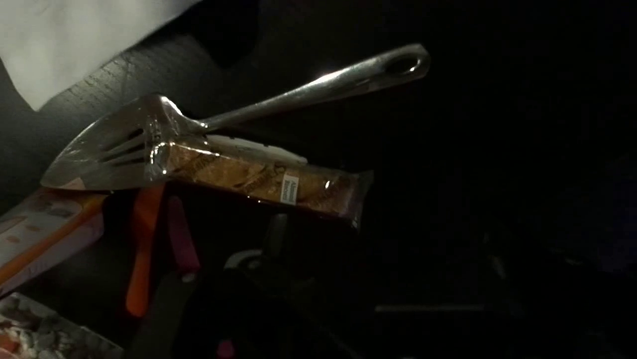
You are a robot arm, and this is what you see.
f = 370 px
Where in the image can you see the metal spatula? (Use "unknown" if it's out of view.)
319,91
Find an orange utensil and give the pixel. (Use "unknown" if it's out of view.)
141,249
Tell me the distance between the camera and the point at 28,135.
about 29.6 centimetres
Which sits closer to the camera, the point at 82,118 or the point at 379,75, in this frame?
the point at 379,75
